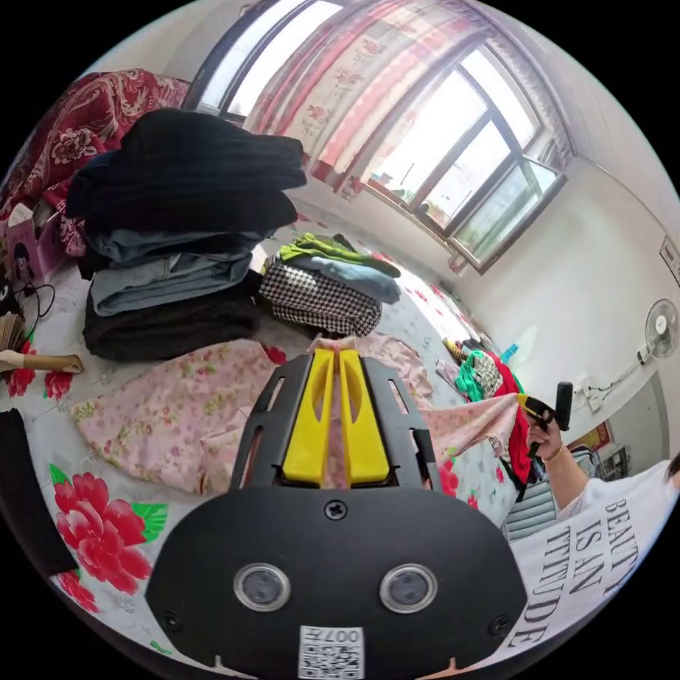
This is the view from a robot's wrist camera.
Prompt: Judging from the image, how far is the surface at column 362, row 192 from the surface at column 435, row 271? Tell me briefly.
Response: 116 cm or so.

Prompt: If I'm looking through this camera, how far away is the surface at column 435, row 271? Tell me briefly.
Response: 200 cm, roughly.

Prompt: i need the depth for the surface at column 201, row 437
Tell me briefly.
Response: The surface at column 201, row 437 sits about 27 cm away.

